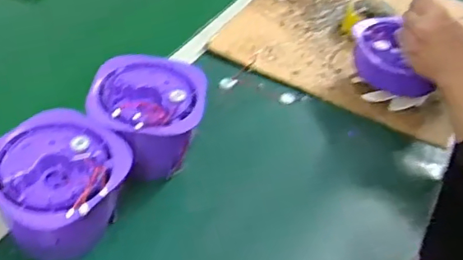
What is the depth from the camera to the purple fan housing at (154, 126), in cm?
65.1
